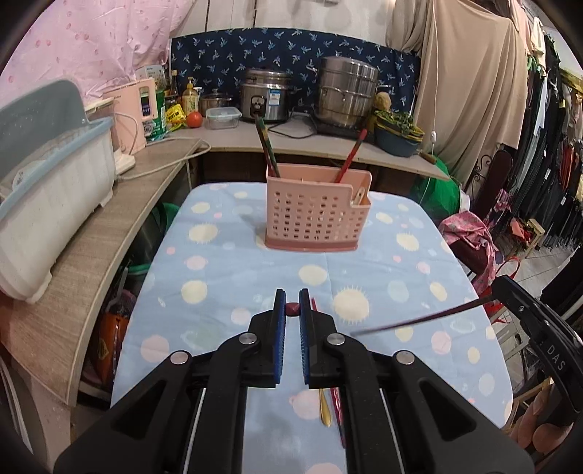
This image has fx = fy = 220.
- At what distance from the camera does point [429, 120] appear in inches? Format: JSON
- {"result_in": 39.4}
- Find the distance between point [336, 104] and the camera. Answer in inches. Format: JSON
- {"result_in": 32.5}
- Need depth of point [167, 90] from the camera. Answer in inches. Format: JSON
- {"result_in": 34.4}
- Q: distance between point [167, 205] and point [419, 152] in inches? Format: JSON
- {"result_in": 47.2}
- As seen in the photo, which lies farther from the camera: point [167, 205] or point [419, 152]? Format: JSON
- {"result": "point [419, 152]"}
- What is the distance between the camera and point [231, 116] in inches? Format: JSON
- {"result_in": 32.1}
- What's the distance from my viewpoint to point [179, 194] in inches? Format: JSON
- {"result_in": 30.5}
